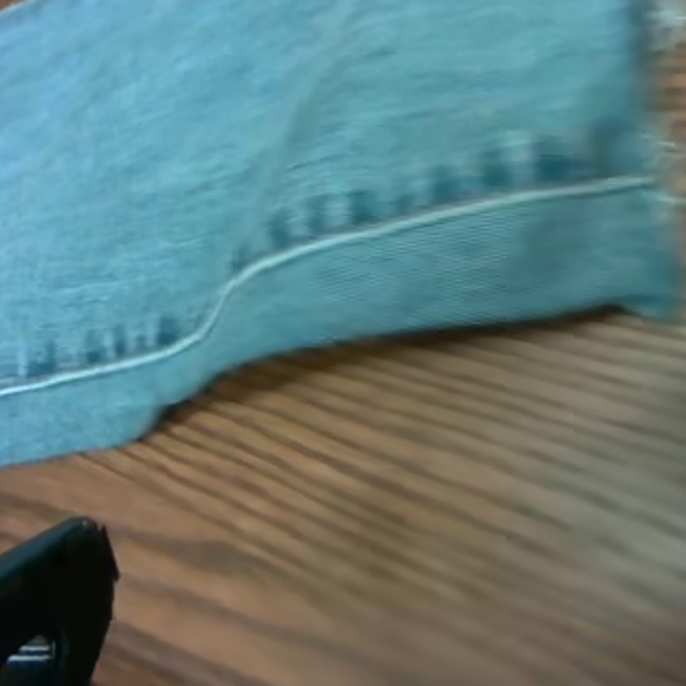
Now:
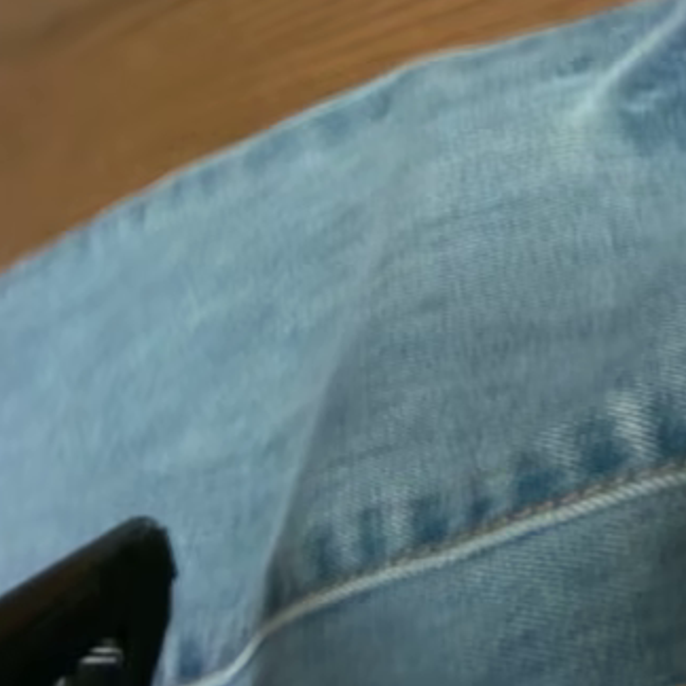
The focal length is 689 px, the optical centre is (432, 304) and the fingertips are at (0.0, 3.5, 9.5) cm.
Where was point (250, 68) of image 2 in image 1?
out of view
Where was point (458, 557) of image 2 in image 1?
[384, 232]
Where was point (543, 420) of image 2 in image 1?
[458, 143]
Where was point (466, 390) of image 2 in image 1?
[402, 118]
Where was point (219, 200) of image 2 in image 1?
out of view
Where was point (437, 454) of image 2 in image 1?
[375, 162]
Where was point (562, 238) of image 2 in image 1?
[491, 10]
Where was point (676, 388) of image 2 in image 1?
[557, 132]
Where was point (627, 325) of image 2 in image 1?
[530, 82]
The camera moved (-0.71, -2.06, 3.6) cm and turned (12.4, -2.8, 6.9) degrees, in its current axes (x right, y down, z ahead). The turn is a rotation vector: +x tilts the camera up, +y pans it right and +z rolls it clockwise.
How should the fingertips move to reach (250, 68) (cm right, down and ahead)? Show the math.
Match in image 1: out of view, so can't triangulate
Depth by eye ≈ 21.7 cm
Right of the camera = (x - centre x) × depth / focal length = (250 - 432) × 21.7 / 689 = -5.7 cm
Down from the camera = (y - centre y) × depth / focal length = (68 - 304) × 21.7 / 689 = -7.4 cm
Offset = (right, down, depth) - fingertips = (-5.7, -7.4, 21.7) - (0.0, 3.5, 9.5) = (-5.7, -10.9, 12.2) cm
If I closed now, would that point be between the fingertips? no
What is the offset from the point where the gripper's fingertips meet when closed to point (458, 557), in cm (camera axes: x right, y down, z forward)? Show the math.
Match in image 1: (384, 232)
Lens distortion: small
Without the rotation = (384, 232) rotated by (-12.4, 2.8, -6.9) degrees = (418, 386)
Disparity in y = 386 - 557 = -171 px
Pixels from centre = 386 - 304 = 82 px
Depth = (focal length × move down - pixels from centre × move ahead) / disparity = (689 × (-2.06) - 82 × 3.6) / (-171) = (-1419.34 - 295.2) / (-171) = -1714.54 / (-171) = 10.0 cm
Right of the camera = (x - centre x) × depth / focal length = (458 - 432) × 10.0 / 689 = 0.4 cm
Down from the camera = (y - centre y) × depth / focal length = (557 - 304) × 10.0 / 689 = 3.7 cm
Offset = (right, down, depth) - fingertips = (0.4, 3.7, 10.0) - (0.0, 3.5, 9.5) = (0.4, 0.2, 0.5) cm
If I closed now, would that point be between the fingertips? yes
